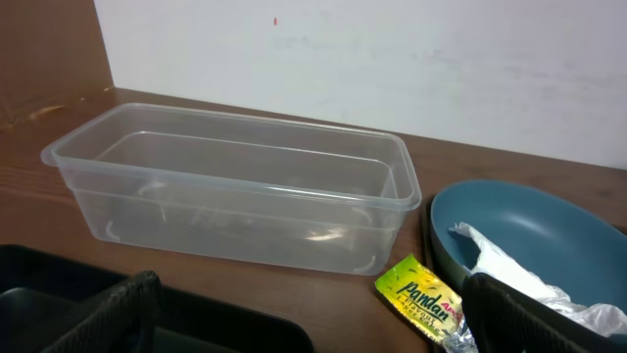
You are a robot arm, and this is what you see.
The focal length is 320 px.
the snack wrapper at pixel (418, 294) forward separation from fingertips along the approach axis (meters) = 0.13
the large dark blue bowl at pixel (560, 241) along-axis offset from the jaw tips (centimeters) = 21
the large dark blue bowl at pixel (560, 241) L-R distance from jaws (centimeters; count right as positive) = 27
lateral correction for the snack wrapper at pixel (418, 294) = right
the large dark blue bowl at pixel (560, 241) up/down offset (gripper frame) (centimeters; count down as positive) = 15
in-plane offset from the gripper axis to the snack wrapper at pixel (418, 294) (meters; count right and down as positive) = [0.09, 0.13]
